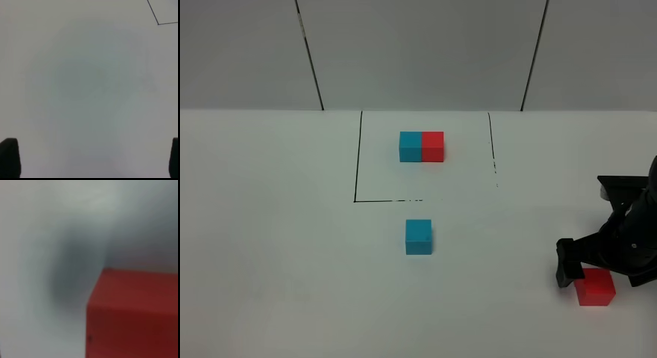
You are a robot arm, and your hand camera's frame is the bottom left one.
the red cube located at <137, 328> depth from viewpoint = 10.9 cm
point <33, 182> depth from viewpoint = 15.1 cm
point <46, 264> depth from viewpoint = 16.6 cm
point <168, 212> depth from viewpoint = 14.0 cm
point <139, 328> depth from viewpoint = 10.9 cm
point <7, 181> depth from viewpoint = 15.4 cm
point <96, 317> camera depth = 11.1 cm
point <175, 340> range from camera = 10.7 cm
